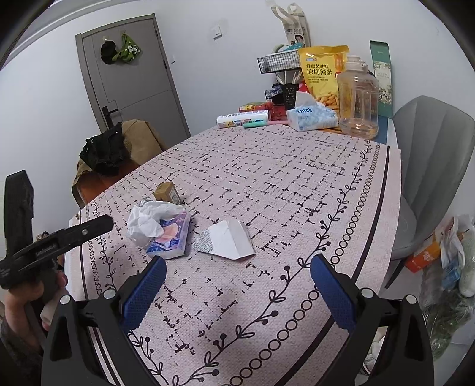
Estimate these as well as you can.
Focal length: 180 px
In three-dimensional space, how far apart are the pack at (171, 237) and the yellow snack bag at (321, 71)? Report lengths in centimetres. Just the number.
68.5
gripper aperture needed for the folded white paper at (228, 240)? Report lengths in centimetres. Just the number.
4.1
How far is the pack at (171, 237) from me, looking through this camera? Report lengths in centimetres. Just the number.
22.1
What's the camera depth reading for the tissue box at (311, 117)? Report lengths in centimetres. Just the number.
44.0
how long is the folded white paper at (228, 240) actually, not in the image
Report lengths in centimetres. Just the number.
7.1
